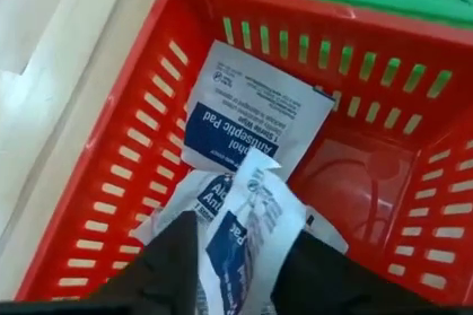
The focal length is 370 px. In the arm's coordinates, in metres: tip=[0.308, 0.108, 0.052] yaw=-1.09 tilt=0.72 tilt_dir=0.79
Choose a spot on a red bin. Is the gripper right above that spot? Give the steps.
Red bin: at (119, 184)
Spot straight below the gripper: (254, 245)
Gap right in the picture: about -0.044 m
Gap up in the picture: about 0.018 m
Picture right, in the arm's axes = (cos(yaw), sin(yaw)) = (cos(-1.09), sin(-1.09)) = (0.462, -0.887)
Picture up, in the arm's axes = (-sin(yaw), cos(yaw)) = (0.887, 0.462)
Move = gap right * picture right + gap up * picture up = -0.044 * (0.462, -0.887) + 0.018 * (0.887, 0.462) = (-0.004, 0.047) m
Goal = tip + move = (0.308, 0.108) + (-0.004, 0.047) = (0.304, 0.155) m
Length of the move = sqrt((-0.004)^2 + 0.047^2) = 0.047 m
Lined up (within 0.02 m)? 0.047 >= 0.02, so no
